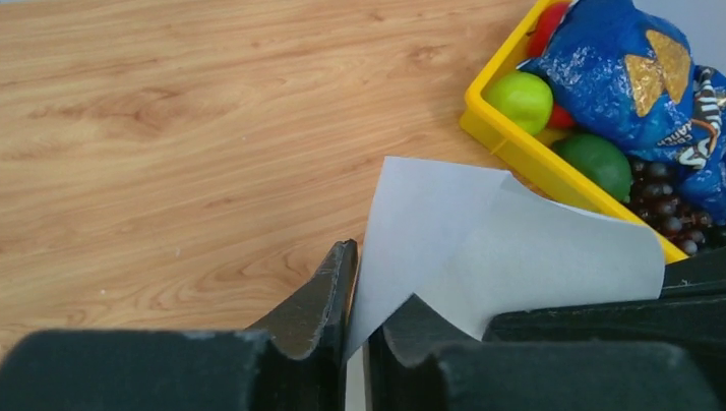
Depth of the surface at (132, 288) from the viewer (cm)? 36.3 cm.
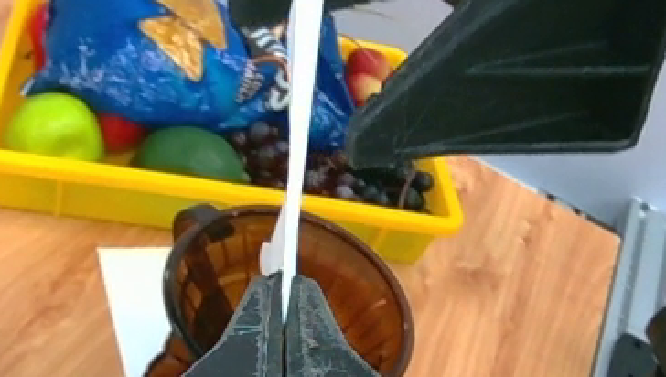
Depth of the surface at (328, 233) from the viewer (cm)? 36.0 cm.
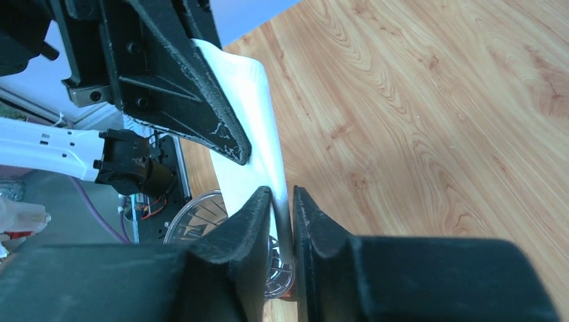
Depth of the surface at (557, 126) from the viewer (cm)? 36.0 cm.
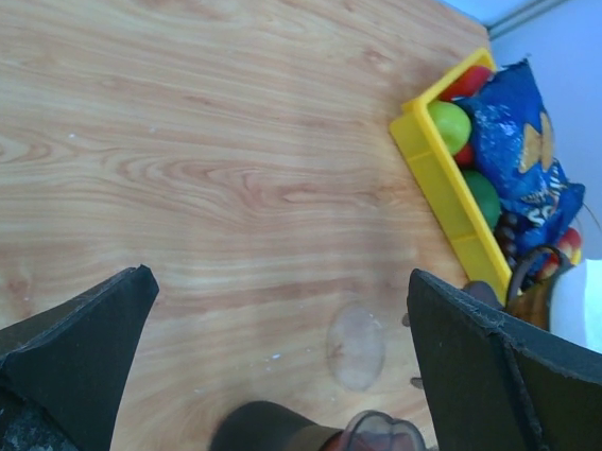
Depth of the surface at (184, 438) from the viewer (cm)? 33.4 cm.
